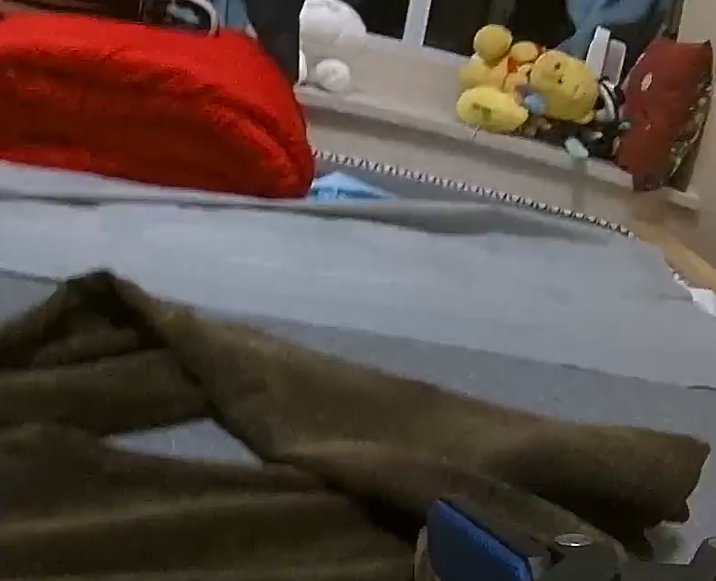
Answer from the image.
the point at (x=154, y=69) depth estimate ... 94.2 cm
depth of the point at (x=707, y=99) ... 151.3 cm
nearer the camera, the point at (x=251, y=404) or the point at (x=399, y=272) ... the point at (x=251, y=404)
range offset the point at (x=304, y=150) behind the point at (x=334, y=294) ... 23.9 cm
